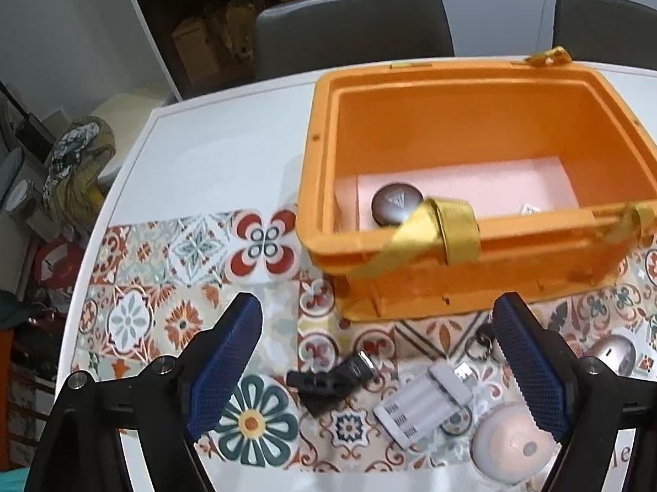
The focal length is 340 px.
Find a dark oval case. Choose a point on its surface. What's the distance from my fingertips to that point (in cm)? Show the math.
Where the fingertips would meet: pixel (376, 295), depth ≈ 13.1 cm
Dark oval case: pixel (396, 203), depth ≈ 33.7 cm
Forward = object depth − fingertip depth = 33.7 − 13.1 = 20.6 cm
Right of the fingertips ≈ 2.0 cm
Down from the fingertips ≈ -3.9 cm
Straight-line distance = √(forward² + right² + down²) = √(20.6² + 2.0² + (-3.9)²) = 21.1 cm
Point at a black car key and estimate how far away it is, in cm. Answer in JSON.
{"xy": [335, 380], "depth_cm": 23.9}
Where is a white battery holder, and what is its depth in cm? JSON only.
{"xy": [428, 405], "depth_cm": 24.9}
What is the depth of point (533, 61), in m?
0.29
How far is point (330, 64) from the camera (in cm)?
59.6
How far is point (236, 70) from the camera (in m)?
1.06
